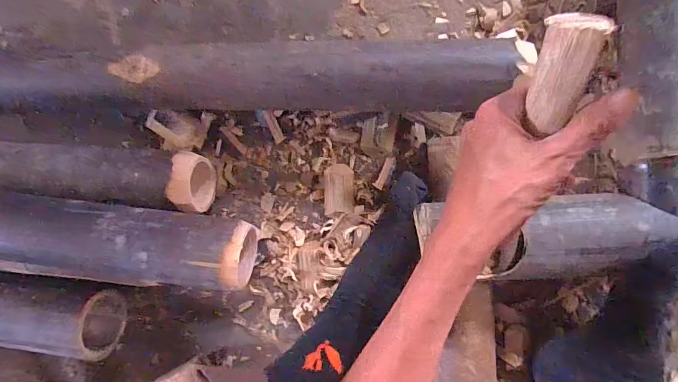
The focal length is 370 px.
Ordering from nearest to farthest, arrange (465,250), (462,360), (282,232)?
(465,250), (462,360), (282,232)

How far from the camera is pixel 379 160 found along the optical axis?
44.1cm

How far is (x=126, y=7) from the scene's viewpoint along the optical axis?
1.520ft

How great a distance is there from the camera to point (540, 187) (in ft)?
0.738

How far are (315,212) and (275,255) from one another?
75 millimetres

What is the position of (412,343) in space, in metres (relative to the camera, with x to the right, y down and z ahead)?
(0.044, 0.092, 0.223)

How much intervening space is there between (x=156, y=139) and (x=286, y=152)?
15.8 cm

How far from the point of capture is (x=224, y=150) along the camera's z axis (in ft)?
1.523

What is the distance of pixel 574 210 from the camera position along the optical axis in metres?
0.344

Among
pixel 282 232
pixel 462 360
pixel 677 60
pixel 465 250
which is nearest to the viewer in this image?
pixel 465 250

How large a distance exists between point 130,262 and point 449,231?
0.991 feet

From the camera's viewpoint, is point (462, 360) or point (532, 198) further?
point (462, 360)

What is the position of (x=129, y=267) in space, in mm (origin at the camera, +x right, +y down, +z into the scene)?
(-204, 75, 361)

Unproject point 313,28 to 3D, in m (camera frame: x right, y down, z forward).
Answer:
(-0.030, -0.192, 0.438)

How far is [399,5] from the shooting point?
16.95 inches

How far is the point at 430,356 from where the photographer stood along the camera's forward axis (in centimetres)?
23.2

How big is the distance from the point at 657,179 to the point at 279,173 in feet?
1.261

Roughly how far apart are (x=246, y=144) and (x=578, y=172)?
389mm

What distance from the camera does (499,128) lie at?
0.235 metres

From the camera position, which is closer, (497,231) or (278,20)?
(497,231)

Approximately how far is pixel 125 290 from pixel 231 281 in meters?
0.236

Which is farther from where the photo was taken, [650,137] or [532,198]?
[650,137]

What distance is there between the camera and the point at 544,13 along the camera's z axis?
0.413 meters
